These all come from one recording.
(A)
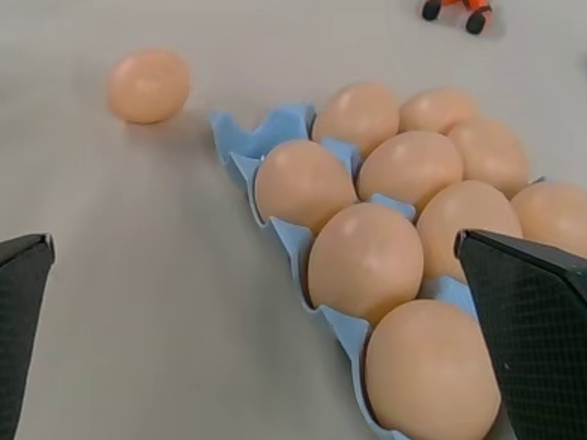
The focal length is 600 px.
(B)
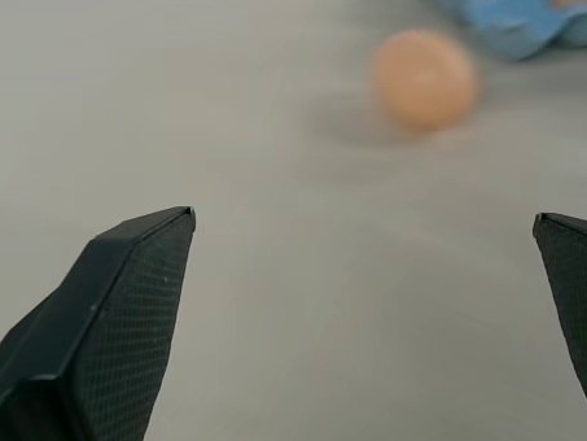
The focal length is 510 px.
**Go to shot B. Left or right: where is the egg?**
Right.

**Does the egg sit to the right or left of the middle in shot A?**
Left.

